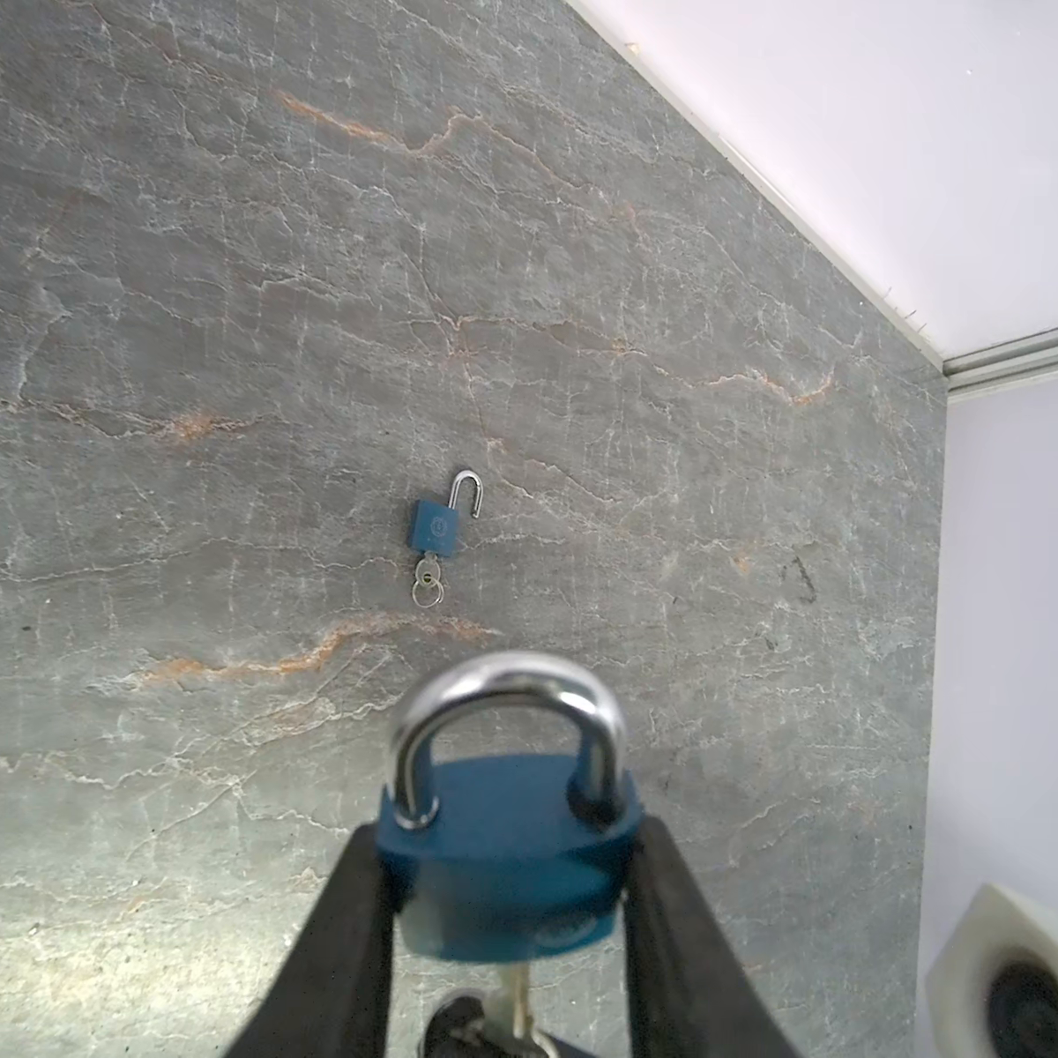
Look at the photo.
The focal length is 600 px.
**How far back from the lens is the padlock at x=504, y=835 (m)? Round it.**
About 0.08 meters

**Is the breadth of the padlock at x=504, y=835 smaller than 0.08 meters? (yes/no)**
Yes

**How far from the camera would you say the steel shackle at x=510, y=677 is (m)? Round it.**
About 0.07 meters

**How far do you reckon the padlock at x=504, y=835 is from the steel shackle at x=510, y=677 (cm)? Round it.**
About 2 centimeters

